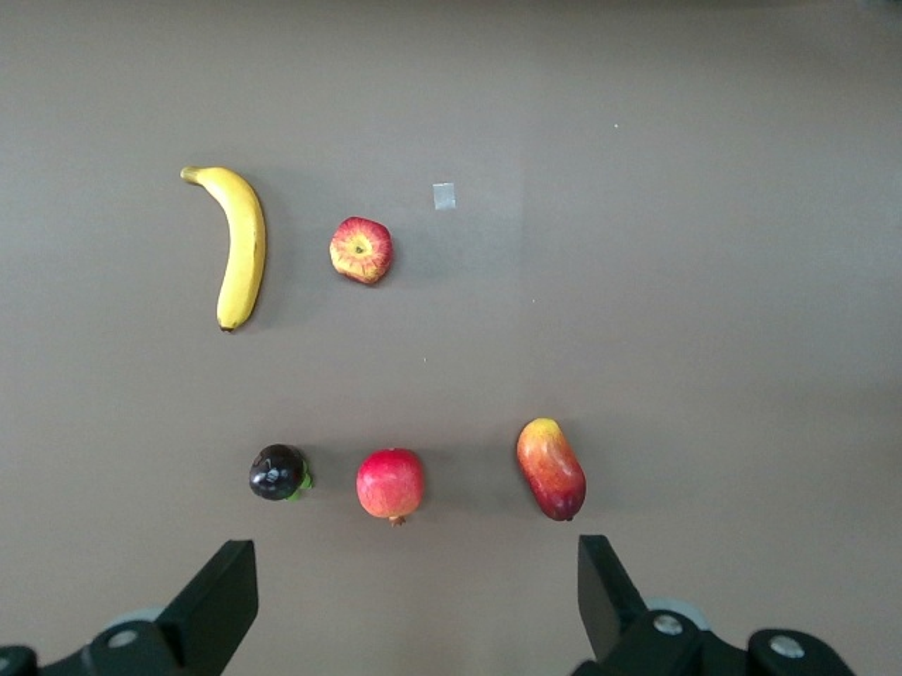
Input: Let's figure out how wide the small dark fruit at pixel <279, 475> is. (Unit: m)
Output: 0.063 metres
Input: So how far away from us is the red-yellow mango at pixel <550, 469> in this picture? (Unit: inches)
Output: 23.8 inches
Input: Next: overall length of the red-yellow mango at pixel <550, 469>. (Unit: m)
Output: 0.113 metres
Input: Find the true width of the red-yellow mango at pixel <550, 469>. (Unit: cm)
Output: 6.0 centimetres
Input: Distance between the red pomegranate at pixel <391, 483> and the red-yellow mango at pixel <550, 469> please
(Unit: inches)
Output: 6.9 inches
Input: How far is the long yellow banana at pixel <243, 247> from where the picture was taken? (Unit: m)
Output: 0.603 metres
